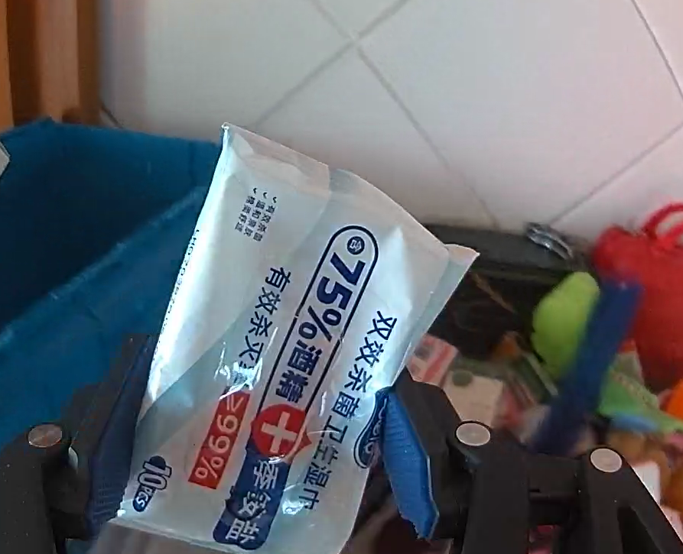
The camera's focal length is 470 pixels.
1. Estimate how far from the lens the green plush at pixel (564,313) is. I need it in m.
0.565 m
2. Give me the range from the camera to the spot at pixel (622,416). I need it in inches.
17.1 in
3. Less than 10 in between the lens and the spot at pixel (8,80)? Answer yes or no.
no
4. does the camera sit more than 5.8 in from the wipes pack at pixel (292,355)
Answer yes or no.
no
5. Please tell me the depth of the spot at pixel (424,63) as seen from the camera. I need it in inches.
25.3 in
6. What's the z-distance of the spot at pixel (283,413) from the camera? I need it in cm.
10.0 cm
